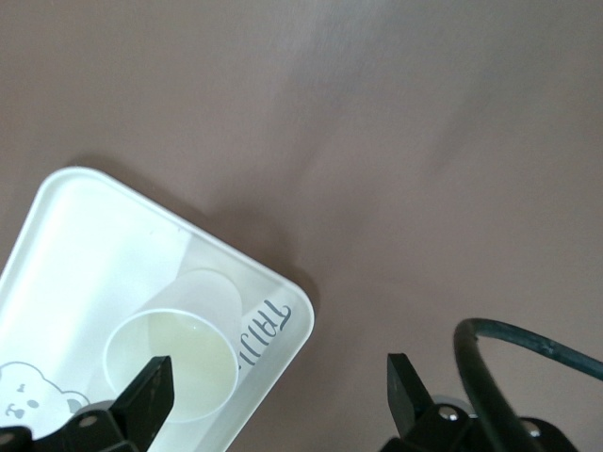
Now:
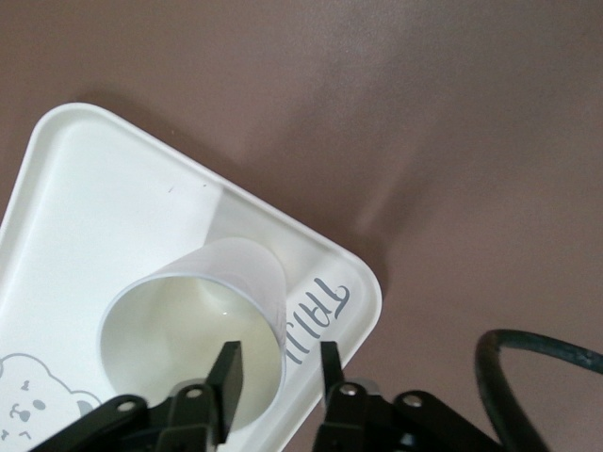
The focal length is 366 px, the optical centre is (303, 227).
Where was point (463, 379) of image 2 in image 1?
[376, 373]
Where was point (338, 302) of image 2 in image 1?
[282, 318]
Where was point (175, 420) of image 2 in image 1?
on the gripper
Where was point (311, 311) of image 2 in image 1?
[262, 324]
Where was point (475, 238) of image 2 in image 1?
[382, 271]
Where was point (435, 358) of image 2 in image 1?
[356, 358]
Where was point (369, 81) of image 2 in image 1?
[304, 157]
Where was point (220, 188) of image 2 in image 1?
[190, 233]
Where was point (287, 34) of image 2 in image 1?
[243, 121]
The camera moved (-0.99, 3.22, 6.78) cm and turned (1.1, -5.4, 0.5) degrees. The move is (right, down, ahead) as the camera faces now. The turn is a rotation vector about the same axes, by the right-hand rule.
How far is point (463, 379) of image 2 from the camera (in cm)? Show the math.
Same point in image 1: (376, 373)
Lens distortion: small
Without the rotation = (376, 373) rotated by (-1.1, 5.4, -0.5) degrees = (415, 384)
Shift in x = 415 - 463 = -48 px
Pixels from centre = 415 - 303 = 112 px
Depth = (focal length * move right - pixels from centre * move ahead) / shift = (366 * (-0.99) - 112 * 6.78) / (-48) = (-362.34 - 759.36) / (-48) = -1121.7 / (-48) = 23.4 cm
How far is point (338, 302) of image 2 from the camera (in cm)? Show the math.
Same point in image 1: (282, 318)
Lens distortion: small
Without the rotation = (282, 318) rotated by (-1.1, 5.4, -0.5) degrees = (317, 325)
Shift in y = 325 - 302 = 23 px
Pixels from centre = 325 - 227 = 98 px
Depth = (focal length * move down - pixels from centre * move ahead) / shift = (366 * 3.22 - 98 * 6.78) / 23 = (1178.52 - 664.44) / 23 = 514.08 / 23 = 22.4 cm
